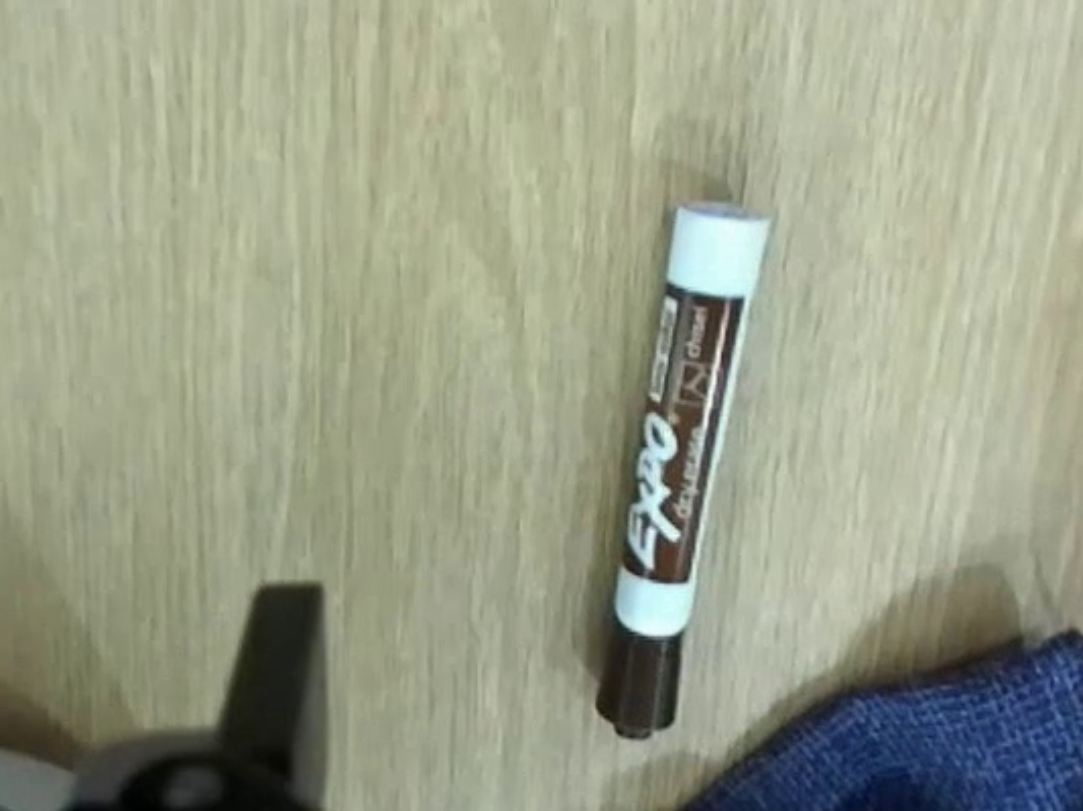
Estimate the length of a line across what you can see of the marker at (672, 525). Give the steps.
True span ≈ 11.7 cm
Opposite edges: (640, 738), (722, 204)
Apparent span = sqrt((722 - 640)^2 + (738 - 204)^2) = 540 px
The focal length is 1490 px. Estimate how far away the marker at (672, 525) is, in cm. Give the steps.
Depth = focal length * true span / apparent span = 1490 * 11.7 / 540 = 32.3 cm
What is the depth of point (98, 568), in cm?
32.7
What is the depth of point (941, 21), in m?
0.29
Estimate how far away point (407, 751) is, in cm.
34.6
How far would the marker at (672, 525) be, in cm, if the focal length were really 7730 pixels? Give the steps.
Depth = focal length * true span / apparent span = 7730 * 11.7 / 540 = 167.5 cm
